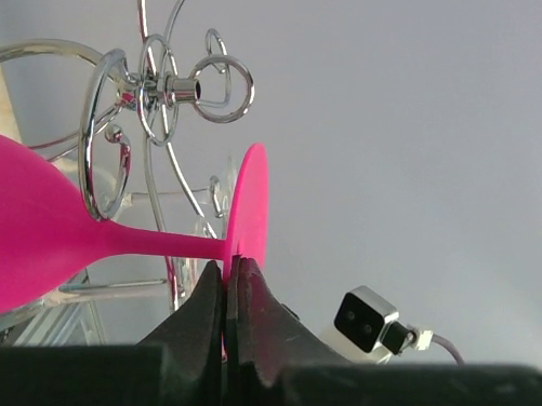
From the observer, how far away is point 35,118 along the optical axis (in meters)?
0.660

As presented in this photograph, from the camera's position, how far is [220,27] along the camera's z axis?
0.618 m

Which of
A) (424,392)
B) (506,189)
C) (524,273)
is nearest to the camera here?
(424,392)

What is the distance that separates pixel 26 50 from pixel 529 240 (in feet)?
2.347

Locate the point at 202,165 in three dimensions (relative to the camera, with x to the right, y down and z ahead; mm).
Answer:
(-105, -57, 708)

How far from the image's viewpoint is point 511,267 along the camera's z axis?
29.40 inches

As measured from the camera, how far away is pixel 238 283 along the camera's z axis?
0.116 metres

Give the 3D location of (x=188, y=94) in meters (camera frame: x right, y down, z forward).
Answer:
(-0.043, -0.056, 0.238)

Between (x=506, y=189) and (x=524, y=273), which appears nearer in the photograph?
(x=506, y=189)

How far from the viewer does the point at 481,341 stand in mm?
817

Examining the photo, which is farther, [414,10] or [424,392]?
[414,10]

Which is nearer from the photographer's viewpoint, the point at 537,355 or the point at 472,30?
the point at 472,30

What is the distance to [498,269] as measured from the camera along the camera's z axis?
751 millimetres

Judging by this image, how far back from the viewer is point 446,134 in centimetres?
66.1

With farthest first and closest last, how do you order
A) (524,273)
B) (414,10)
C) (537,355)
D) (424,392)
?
(537,355) → (524,273) → (414,10) → (424,392)

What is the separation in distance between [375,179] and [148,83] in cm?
51.0

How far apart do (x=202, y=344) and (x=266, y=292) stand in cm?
3.3

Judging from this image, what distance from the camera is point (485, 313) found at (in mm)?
790

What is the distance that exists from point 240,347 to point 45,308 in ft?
2.303

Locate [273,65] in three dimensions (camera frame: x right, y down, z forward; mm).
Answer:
(1, -187, 635)

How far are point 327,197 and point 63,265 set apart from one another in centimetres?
57.5

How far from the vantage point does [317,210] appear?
0.723 m

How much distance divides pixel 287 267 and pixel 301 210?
0.352 feet
